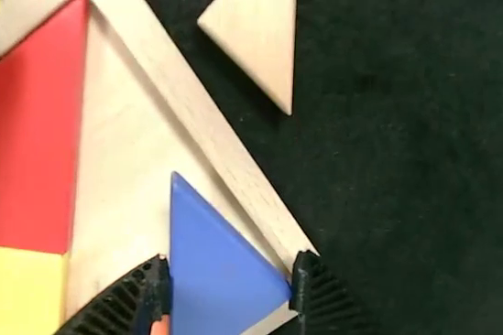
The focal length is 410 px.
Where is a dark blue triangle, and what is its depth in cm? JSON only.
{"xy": [207, 297], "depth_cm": 12.3}
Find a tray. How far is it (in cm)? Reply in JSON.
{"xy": [219, 138], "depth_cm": 12.4}
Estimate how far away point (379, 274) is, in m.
0.145
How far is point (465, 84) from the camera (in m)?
0.126
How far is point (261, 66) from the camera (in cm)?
11.5
